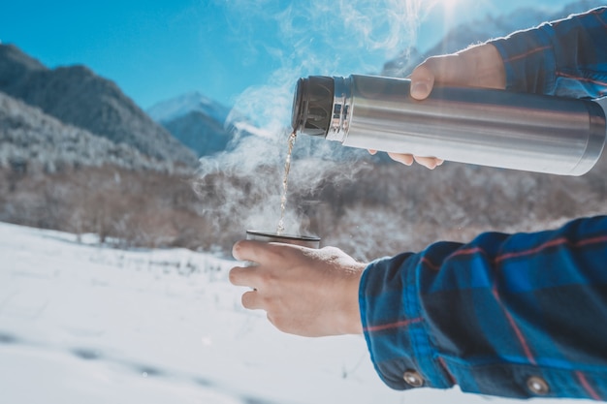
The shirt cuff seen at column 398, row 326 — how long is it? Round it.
around 10 cm

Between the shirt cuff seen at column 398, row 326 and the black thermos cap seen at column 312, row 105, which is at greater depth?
The black thermos cap is deeper.

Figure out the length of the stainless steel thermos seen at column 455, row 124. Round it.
Somewhere around 33 cm.

